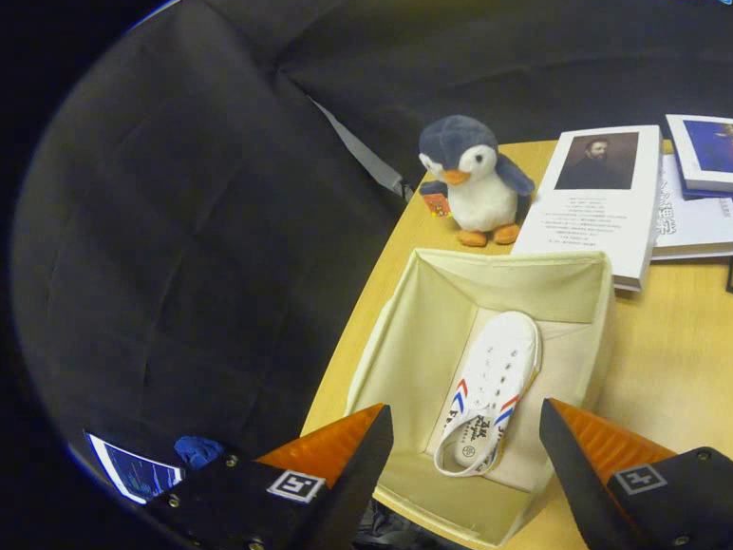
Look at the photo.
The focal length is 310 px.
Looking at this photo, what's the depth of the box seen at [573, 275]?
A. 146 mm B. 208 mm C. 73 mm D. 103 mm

B. 208 mm

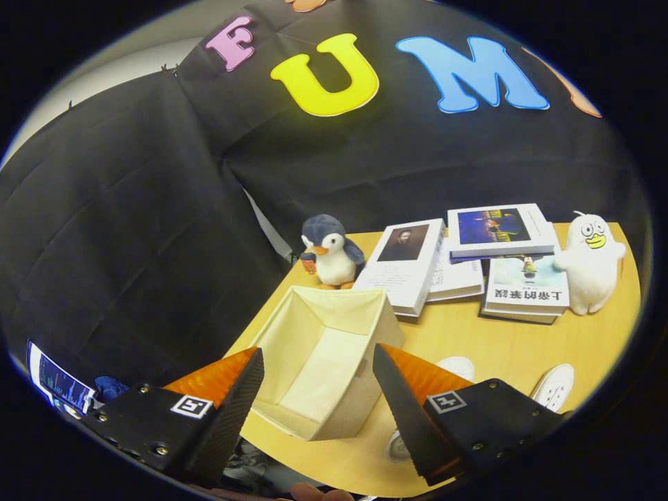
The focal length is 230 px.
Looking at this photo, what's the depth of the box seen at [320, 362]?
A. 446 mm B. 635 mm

A. 446 mm

